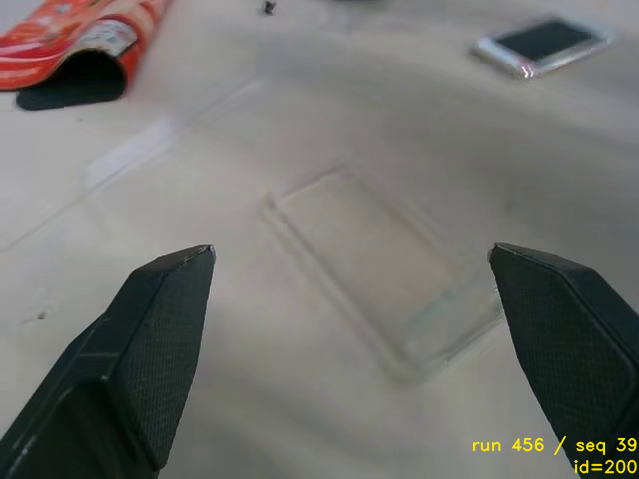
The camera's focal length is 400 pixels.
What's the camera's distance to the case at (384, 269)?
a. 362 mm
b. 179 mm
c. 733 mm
b.
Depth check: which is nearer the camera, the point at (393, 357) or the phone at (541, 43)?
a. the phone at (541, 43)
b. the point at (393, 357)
b.
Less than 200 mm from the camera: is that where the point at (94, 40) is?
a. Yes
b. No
b.
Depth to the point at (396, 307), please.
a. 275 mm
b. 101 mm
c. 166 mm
c.
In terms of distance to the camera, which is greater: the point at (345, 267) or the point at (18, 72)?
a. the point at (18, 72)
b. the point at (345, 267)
a.
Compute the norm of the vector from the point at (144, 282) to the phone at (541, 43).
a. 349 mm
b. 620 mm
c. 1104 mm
a.
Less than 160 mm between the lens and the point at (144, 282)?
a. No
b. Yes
b.
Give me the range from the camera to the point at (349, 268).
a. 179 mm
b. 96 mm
a.
